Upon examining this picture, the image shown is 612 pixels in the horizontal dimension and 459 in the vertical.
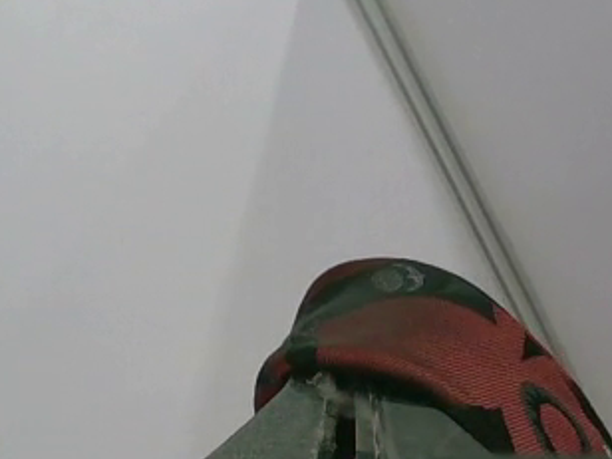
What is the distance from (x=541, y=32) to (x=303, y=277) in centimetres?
35.9

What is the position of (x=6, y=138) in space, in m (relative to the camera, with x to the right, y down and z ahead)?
(-0.260, -0.079, 0.705)

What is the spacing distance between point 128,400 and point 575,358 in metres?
0.559

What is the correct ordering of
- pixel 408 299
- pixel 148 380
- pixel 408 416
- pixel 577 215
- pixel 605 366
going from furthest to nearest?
pixel 605 366
pixel 577 215
pixel 148 380
pixel 408 299
pixel 408 416

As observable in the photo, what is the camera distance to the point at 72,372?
69.2 centimetres

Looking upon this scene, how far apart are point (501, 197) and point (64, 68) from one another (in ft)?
1.684

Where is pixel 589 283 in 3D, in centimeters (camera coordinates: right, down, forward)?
(33.4, 6.3, 89.5)

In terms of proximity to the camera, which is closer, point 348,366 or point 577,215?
point 348,366

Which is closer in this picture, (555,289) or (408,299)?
(408,299)

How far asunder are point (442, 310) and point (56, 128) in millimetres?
665

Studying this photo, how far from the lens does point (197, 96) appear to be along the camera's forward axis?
2.666 ft

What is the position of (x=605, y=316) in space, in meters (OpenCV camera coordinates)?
(0.356, 0.104, 0.899)

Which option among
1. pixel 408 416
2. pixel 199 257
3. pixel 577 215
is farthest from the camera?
pixel 577 215

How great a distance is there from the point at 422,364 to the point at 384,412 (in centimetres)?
1.0

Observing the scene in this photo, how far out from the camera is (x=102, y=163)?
74.5cm

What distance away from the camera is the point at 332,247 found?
86.2 centimetres

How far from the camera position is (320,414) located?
0.322 ft

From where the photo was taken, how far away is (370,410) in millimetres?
104

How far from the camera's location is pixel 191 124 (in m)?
0.803

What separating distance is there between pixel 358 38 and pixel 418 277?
847 mm

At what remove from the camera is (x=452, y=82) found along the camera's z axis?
921 mm

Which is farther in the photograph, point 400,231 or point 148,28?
point 400,231

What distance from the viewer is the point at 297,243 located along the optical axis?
2.751 feet
